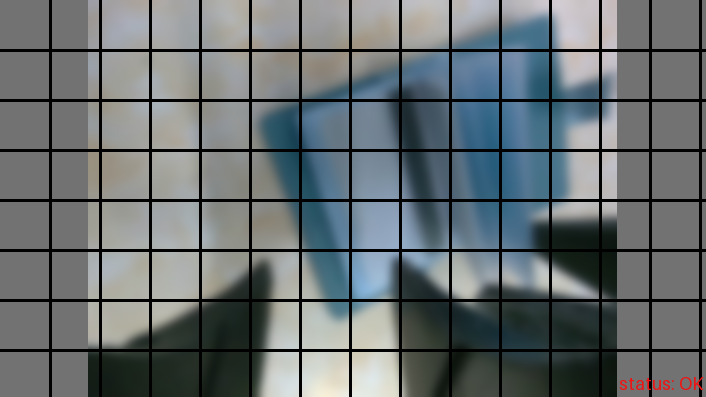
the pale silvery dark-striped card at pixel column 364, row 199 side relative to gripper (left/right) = right
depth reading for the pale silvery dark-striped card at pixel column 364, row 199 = 18.2 centimetres
